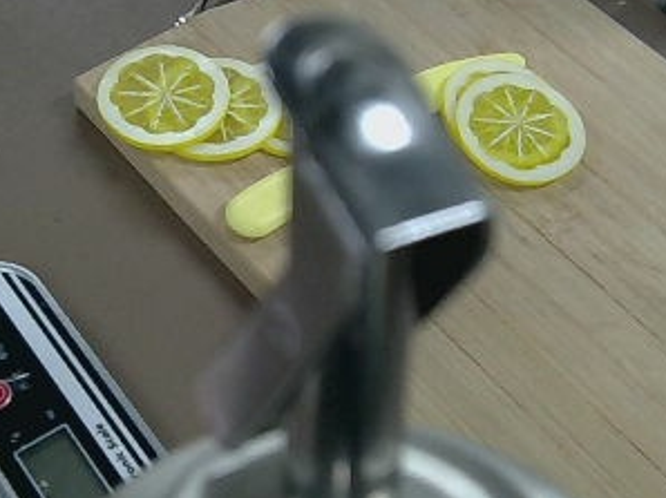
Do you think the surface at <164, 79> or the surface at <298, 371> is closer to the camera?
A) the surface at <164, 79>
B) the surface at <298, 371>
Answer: B
